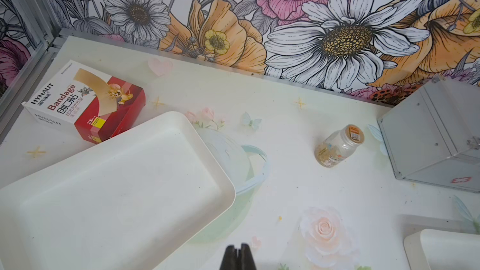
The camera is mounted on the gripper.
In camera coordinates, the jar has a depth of 0.411 meters.
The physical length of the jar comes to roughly 0.102 meters.
